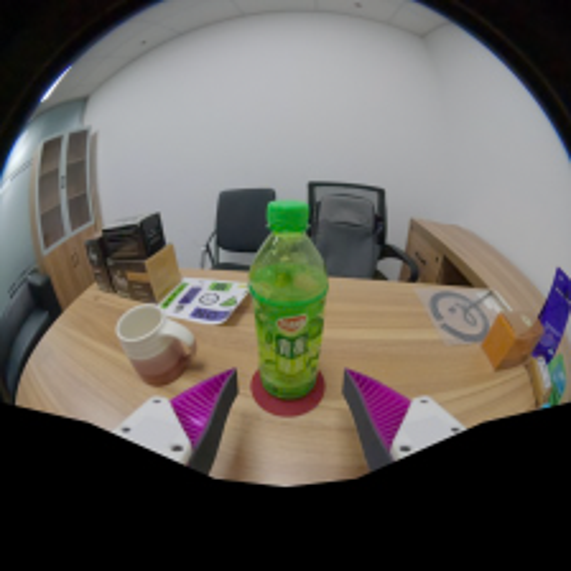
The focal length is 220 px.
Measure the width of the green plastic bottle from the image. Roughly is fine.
5 centimetres
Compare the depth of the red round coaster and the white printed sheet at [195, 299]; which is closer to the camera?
the red round coaster
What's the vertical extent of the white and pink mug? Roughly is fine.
8 centimetres
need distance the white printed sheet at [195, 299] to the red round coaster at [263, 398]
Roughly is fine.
25 centimetres
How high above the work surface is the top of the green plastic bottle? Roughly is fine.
20 centimetres
